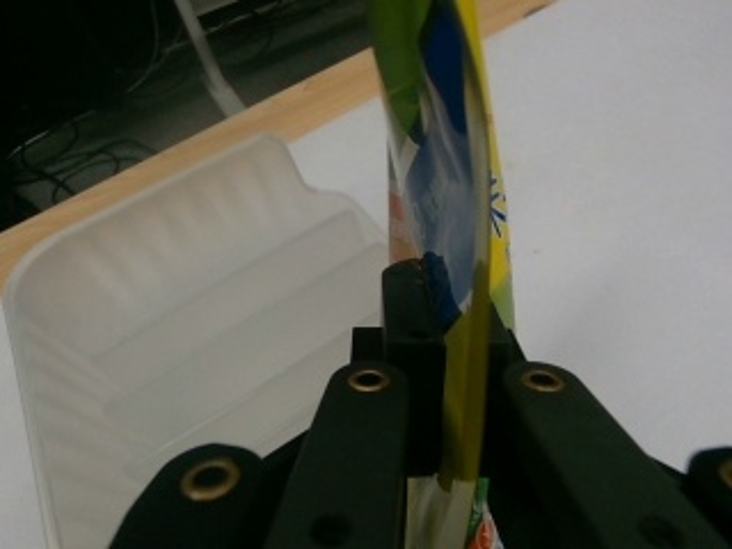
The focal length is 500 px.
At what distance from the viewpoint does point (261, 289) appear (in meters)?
0.26

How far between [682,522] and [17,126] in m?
1.97

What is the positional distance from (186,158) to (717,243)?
0.37 m

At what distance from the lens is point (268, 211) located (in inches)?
9.57

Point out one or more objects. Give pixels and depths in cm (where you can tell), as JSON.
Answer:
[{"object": "pouch", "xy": [454, 186]}, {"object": "ribbed tray", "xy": [154, 321], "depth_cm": 24.2}]

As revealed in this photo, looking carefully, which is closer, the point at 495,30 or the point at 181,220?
the point at 181,220

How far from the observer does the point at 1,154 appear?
4.999 ft

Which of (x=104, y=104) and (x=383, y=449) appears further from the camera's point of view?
(x=104, y=104)

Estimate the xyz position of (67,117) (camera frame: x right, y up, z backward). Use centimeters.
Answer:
(-96.7, 50.8, -162.1)

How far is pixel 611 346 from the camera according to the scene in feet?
0.76

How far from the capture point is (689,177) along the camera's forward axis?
283 mm

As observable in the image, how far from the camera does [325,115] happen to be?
0.40 meters

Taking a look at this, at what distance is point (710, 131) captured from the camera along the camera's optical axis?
301 millimetres

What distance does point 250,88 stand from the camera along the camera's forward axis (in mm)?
1569

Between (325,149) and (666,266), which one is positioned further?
(325,149)

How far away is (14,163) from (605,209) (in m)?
1.80

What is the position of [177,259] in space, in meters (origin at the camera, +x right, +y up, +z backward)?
(-0.088, 0.007, -0.234)

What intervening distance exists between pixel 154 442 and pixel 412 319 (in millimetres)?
185
